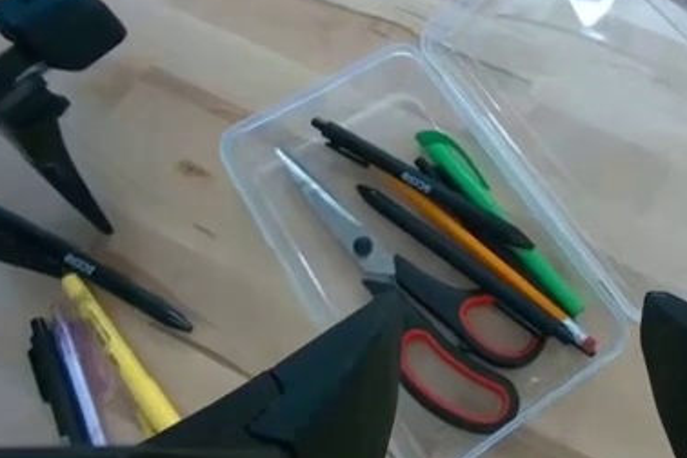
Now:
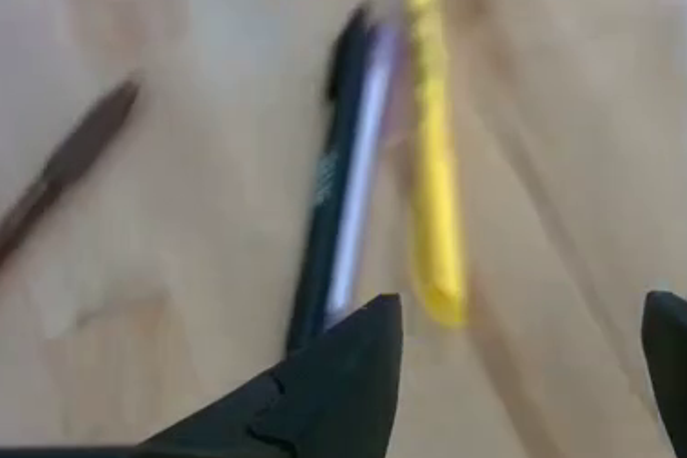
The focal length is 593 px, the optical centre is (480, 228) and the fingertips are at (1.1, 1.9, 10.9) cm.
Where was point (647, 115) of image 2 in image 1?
[267, 269]
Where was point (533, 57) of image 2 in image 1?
[179, 280]
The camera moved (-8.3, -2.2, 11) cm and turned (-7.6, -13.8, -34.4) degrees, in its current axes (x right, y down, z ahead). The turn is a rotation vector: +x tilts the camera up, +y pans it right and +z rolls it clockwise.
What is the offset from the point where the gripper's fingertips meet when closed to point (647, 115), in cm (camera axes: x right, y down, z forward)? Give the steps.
In image 1: (267, 269)
Lens distortion: small
Corrected for the turn = (267, 269) rotated by (7.6, 13.8, 34.4) degrees = (445, 113)
Disparity in x = 445 - 647 = -202 px
Pixels from centre = 445 - 480 = -35 px
Depth = (focal length * move right - pixels from centre * move ahead) / disparity = (593 * (-8.3) - (-35) * 11) / (-202) = (-4921.9 - (-385)) / (-202) = -4536.9 / (-202) = 22.5 cm
Right of the camera = (x - centre x) * depth / focal length = (647 - 480) * 22.5 / 593 = 6.3 cm
Down from the camera = (y - centre y) * depth / focal length = (115 - 228) * 22.5 / 593 = -4.3 cm
Offset = (right, down, depth) - fingertips = (6.3, -4.3, 22.5) - (1.1, 1.9, 10.9) = (5.2, -6.2, 11.6) cm
Would the fingertips close on that exact spot? no
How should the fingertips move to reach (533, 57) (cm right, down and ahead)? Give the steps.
In image 1: (179, 280)
Lens distortion: small
Corrected for the turn = (179, 280) rotated by (7.6, 13.8, 34.4) degrees = (375, 78)
Disparity in x = 375 - 533 = -158 px
Pixels from centre = 375 - 480 = -105 px
Depth = (focal length * move right - pixels from centre * move ahead) / disparity = (593 * (-8.3) - (-105) * 11) / (-158) = (-4921.9 - (-1155)) / (-158) = -3766.9 / (-158) = 23.8 cm
Right of the camera = (x - centre x) * depth / focal length = (533 - 480) * 23.8 / 593 = 2.1 cm
Down from the camera = (y - centre y) * depth / focal length = (57 - 228) * 23.8 / 593 = -6.9 cm
Offset = (right, down, depth) - fingertips = (2.1, -6.9, 23.8) - (1.1, 1.9, 10.9) = (1.0, -8.8, 12.9) cm
Would the fingertips close on that exact spot? no
